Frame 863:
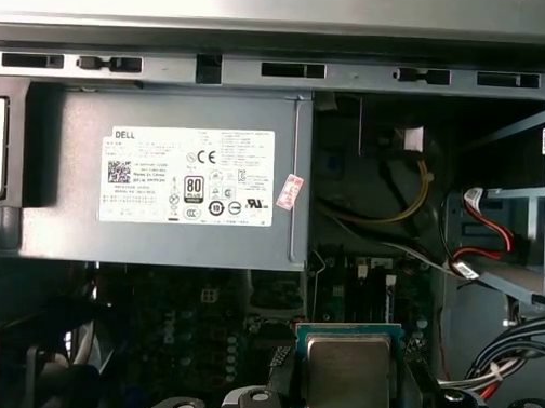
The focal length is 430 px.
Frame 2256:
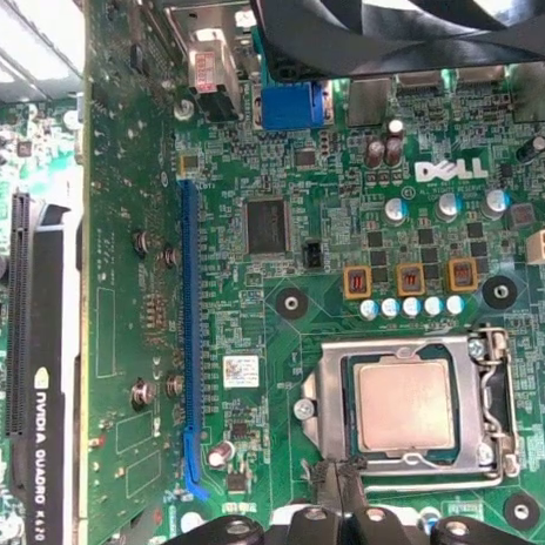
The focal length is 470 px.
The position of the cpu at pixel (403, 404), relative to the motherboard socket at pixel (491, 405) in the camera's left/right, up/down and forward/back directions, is 3.1 cm to the left, 0.1 cm up and 0.1 cm back.
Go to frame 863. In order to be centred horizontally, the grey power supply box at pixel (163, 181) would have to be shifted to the right.
